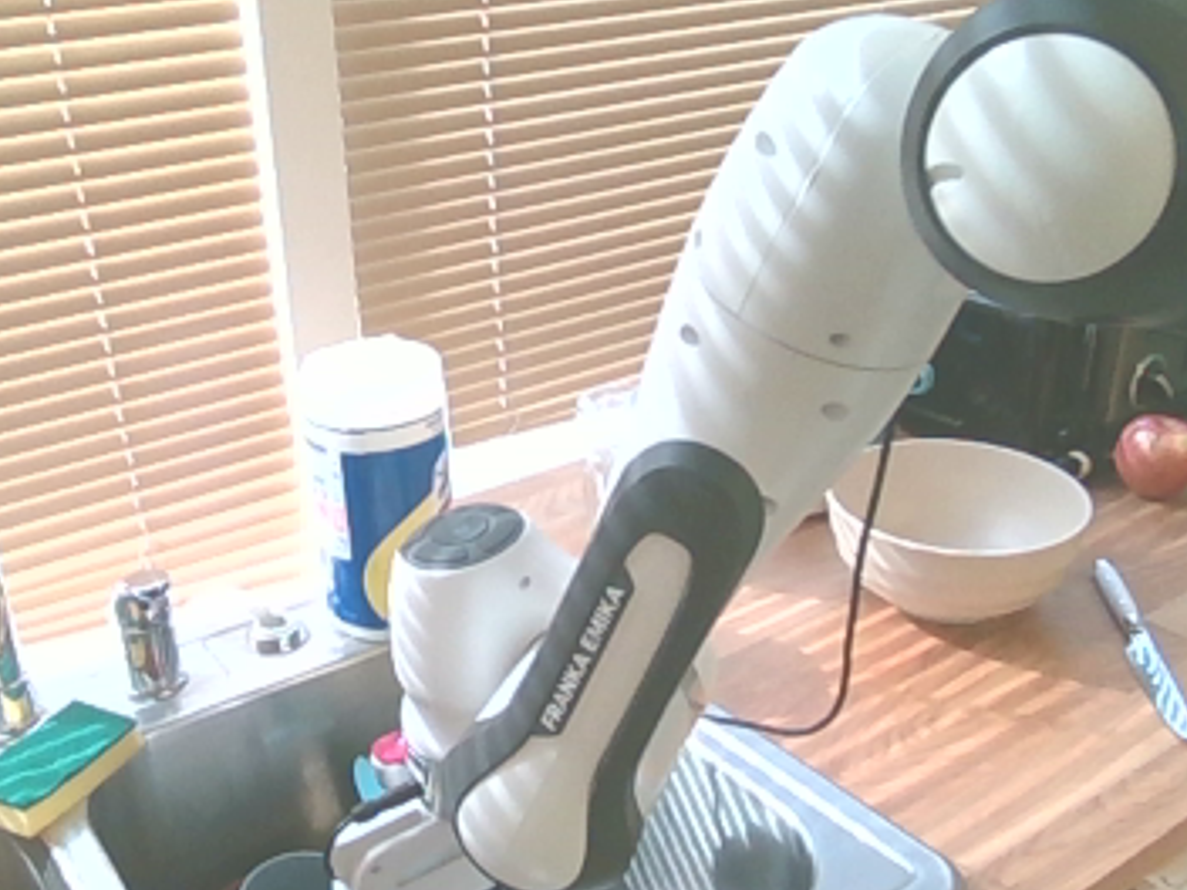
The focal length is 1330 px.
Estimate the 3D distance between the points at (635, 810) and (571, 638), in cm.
9.7
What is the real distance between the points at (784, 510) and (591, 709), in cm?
12.2
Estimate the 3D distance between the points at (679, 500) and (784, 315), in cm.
8.3
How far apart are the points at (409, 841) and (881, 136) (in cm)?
47.9
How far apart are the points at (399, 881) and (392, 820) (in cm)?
3.8
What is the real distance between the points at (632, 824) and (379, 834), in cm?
20.8
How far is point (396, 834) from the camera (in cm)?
76.1
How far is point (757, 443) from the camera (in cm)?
52.7
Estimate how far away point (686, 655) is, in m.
0.55
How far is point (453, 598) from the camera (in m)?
0.69
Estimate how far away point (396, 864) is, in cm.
76.2
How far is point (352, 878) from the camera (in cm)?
75.5
